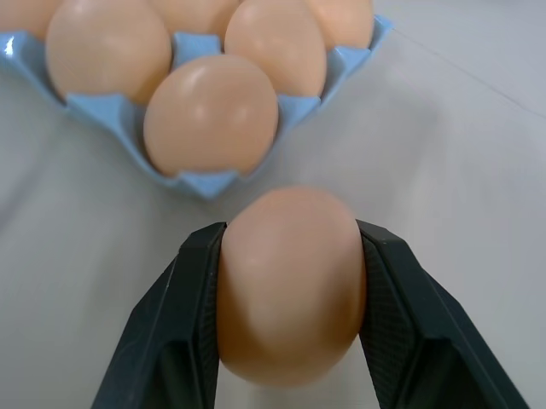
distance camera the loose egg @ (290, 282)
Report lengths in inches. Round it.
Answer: 3 inches
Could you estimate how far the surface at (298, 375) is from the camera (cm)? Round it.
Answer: 7 centimeters
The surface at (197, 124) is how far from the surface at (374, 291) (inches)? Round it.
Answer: 3 inches
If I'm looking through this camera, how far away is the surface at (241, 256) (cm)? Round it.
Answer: 7 centimeters
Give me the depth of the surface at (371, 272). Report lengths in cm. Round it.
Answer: 7 centimeters
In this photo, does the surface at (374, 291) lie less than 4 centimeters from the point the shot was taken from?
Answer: no
